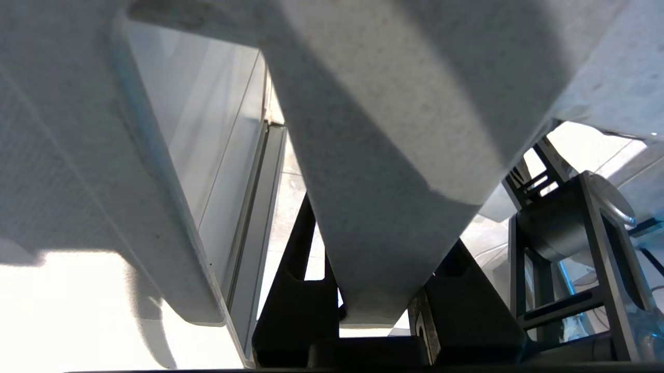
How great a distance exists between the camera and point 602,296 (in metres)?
0.40

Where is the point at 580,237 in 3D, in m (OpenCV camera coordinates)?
(0.429, 0.088, 0.587)

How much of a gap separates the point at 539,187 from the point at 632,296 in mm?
275

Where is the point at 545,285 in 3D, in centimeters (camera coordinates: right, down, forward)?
(37.3, 17.5, 59.5)

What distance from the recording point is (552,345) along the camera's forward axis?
44.1cm

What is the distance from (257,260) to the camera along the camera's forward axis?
76.2cm

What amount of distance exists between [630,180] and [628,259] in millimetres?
1039

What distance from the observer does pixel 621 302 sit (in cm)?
38.7

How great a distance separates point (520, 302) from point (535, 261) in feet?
0.49

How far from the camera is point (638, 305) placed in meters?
0.42

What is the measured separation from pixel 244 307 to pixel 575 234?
640 mm

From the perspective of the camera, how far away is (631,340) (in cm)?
34.9

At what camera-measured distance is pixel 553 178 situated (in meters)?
0.64

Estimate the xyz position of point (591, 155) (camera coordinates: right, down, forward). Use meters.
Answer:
(0.886, -0.111, 1.158)

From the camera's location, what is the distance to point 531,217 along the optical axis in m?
0.64

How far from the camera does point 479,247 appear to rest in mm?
1613
